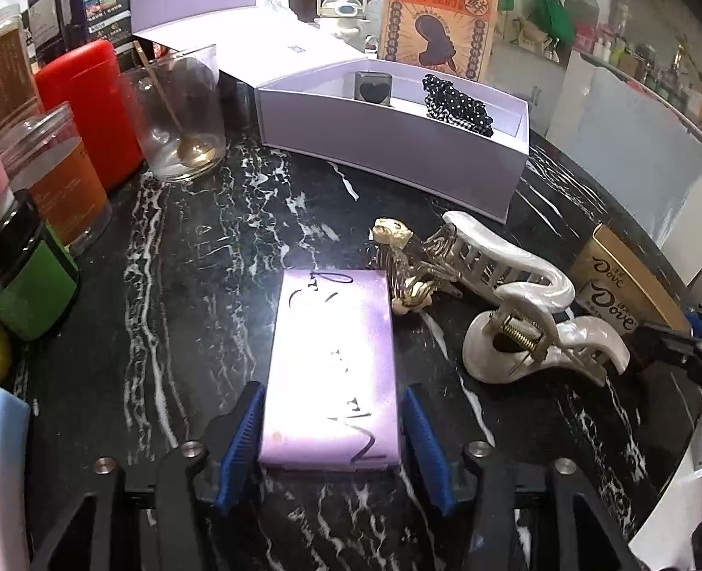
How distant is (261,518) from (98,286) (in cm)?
17.3

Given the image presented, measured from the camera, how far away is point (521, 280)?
0.138 meters

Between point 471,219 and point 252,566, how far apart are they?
18.5cm

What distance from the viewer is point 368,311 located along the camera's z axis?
0.435 ft

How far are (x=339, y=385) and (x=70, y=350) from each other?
160mm

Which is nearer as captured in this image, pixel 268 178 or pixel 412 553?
pixel 412 553

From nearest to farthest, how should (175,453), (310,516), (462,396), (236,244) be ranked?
1. (175,453)
2. (310,516)
3. (462,396)
4. (236,244)

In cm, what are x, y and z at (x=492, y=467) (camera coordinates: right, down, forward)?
(3.9, 4.7, 6.6)

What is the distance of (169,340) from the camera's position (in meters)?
0.135

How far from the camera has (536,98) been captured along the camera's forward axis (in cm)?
162.5

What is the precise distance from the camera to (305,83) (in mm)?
270

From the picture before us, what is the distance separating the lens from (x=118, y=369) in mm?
121

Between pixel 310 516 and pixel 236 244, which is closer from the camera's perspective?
pixel 310 516

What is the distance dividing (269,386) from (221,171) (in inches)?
7.99

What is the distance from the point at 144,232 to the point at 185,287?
0.244ft

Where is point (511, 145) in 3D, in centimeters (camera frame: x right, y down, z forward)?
(19.2, -17.0, 30.8)

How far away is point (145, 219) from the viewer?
195 mm

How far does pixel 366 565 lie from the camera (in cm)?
7.9

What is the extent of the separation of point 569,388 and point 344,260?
145mm

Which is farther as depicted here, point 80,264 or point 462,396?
point 80,264

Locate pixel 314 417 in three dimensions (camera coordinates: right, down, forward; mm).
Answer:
(-13, 47, 102)

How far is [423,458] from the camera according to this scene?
85 millimetres

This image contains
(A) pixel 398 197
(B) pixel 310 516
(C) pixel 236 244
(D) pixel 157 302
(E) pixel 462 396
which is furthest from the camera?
(A) pixel 398 197
